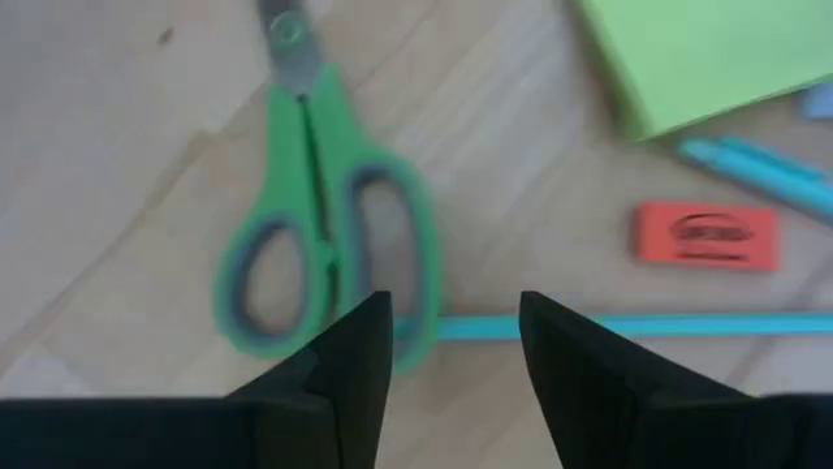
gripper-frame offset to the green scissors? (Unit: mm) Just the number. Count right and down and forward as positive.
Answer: -40, -33, +35
